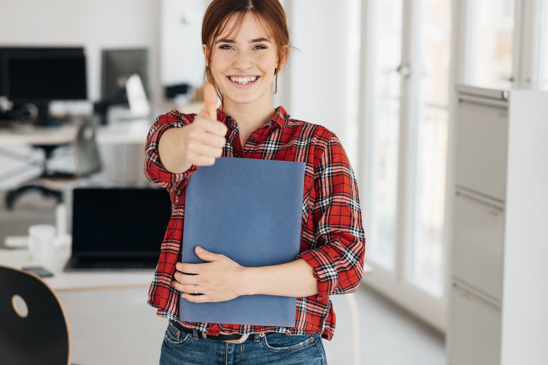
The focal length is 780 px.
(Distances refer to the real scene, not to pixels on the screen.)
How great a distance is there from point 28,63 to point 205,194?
5197 millimetres

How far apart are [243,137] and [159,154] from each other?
0.17 metres

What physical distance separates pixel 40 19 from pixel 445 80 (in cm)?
485

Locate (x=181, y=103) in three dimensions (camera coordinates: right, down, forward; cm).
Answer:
(-83, -70, 691)

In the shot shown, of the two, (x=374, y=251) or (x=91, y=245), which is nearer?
(x=91, y=245)

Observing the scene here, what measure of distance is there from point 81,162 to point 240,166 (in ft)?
15.2

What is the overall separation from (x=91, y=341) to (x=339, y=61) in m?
2.55

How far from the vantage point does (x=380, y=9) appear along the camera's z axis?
15.3 ft

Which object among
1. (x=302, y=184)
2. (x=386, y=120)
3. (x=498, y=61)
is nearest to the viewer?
(x=302, y=184)

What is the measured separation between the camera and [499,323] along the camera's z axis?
2377 mm

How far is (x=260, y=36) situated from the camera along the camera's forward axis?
1.28 m

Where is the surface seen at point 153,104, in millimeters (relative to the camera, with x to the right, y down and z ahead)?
(-1118, -720, 7156)

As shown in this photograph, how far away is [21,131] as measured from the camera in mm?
5653

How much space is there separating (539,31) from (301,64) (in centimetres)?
227

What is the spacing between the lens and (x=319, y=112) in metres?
5.34

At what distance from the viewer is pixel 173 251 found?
1312 mm

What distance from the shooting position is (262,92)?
133 centimetres

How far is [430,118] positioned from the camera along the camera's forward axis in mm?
4117

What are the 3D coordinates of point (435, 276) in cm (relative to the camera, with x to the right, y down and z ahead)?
(86, 50, 415)

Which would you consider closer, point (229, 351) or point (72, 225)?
point (229, 351)

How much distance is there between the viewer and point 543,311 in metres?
2.38

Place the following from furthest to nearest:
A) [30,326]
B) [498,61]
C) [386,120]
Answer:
[386,120], [498,61], [30,326]

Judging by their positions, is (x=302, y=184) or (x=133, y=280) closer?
(x=302, y=184)
